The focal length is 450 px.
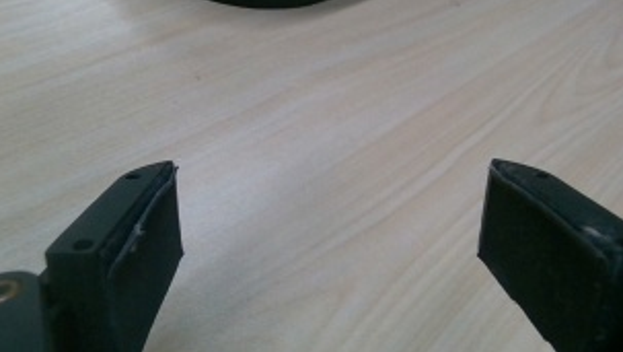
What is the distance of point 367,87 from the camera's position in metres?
0.200

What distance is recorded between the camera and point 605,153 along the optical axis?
0.747 ft

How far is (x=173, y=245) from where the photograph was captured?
9.4 cm

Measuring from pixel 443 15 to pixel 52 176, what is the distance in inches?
8.13

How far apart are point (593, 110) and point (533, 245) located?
19.8 cm

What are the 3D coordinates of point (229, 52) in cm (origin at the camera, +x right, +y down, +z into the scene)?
(-3.5, -5.2, 18.5)

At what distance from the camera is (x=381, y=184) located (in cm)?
17.7

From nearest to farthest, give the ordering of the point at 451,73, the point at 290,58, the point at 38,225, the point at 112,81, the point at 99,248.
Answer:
the point at 99,248
the point at 38,225
the point at 112,81
the point at 290,58
the point at 451,73

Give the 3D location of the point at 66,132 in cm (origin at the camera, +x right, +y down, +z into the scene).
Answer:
(-8.3, -1.5, 14.6)

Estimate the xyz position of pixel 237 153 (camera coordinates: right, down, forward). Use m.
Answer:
(-0.027, -0.008, 0.163)

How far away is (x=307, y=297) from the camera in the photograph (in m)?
0.146

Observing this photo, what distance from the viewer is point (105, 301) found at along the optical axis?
0.064 metres

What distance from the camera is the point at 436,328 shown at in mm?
154

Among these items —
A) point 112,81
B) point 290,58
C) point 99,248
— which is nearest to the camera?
point 99,248

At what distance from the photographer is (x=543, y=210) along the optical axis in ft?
0.265

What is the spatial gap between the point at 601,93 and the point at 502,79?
0.065 metres

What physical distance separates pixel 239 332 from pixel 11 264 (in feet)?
0.224

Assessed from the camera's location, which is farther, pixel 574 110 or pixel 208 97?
pixel 574 110

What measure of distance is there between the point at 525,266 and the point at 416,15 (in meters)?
0.182

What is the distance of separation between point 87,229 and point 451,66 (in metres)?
0.198

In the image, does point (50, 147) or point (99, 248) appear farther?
point (50, 147)

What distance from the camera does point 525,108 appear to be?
0.742ft
